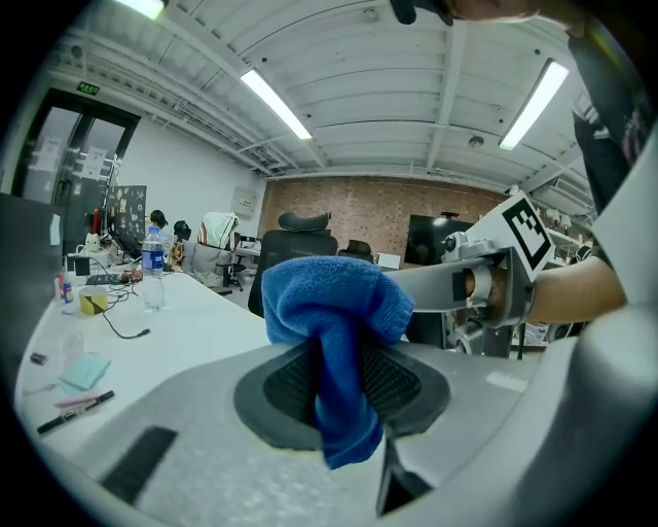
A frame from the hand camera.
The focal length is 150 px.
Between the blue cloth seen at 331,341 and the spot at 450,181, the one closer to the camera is the blue cloth seen at 331,341.
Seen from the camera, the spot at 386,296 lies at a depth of 8 cm.
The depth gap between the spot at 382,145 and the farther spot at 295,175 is 89 cm.
